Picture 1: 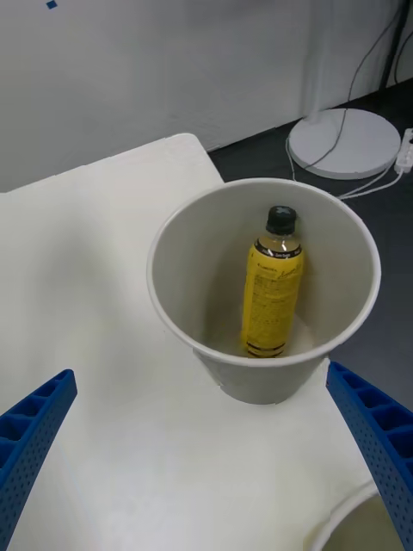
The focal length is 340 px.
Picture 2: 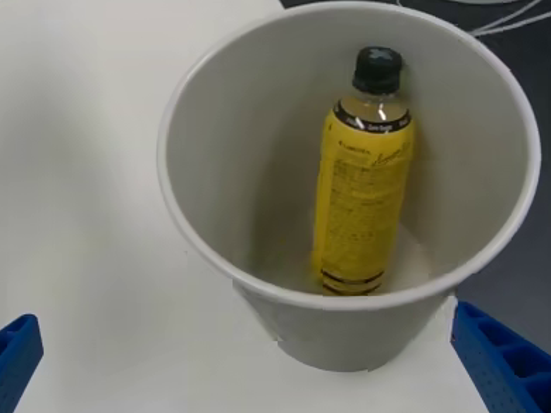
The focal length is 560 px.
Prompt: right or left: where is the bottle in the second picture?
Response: right

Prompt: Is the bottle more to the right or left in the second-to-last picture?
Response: right

